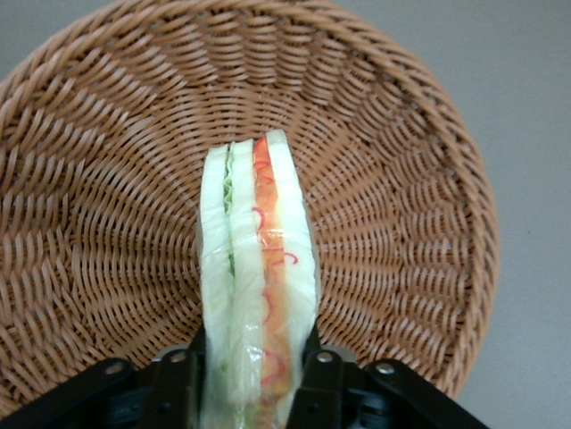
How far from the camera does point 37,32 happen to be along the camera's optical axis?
0.22 m

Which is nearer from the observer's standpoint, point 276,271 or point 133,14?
point 276,271

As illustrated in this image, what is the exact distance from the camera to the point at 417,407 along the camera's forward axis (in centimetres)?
9.2

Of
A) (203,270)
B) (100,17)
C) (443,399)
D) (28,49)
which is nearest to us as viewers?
(443,399)

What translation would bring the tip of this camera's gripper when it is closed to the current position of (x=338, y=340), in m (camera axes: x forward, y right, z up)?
(0.072, 0.047, -0.030)

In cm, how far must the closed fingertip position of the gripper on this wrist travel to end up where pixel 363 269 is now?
9.5

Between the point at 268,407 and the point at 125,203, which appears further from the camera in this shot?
the point at 125,203

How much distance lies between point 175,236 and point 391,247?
0.14 metres

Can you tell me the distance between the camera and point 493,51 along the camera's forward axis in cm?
24.9

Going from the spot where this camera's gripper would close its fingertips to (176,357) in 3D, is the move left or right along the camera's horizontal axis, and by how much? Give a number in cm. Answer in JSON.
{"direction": "left", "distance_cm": 2.6}

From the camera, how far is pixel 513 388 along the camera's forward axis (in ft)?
0.88

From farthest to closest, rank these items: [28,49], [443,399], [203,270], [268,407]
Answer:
[28,49]
[203,270]
[268,407]
[443,399]

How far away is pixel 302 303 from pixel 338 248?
0.10 m

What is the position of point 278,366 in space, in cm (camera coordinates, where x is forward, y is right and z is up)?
(12.5, -0.3, -5.3)

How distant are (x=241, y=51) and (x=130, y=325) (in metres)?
0.18

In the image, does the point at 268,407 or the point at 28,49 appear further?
the point at 28,49

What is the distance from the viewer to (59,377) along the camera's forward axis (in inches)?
7.94

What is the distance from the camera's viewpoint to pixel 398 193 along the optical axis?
0.754 feet

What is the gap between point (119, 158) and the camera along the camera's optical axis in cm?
21.7

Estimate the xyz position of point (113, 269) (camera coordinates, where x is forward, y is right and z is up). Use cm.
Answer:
(21.9, -11.1, -3.2)

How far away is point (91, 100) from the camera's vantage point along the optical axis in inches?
7.55

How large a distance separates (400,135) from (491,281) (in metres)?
0.10

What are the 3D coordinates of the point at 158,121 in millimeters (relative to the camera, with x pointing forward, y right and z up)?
(216, -81, 61)

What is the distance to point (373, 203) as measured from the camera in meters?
0.23

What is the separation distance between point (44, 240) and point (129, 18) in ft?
0.45

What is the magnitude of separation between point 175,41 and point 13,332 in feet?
0.60

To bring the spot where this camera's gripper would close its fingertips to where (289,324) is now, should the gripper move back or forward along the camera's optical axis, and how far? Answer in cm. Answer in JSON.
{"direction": "back", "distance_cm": 3.2}
